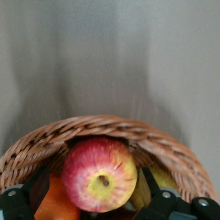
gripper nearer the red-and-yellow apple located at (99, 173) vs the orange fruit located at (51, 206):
the red-and-yellow apple
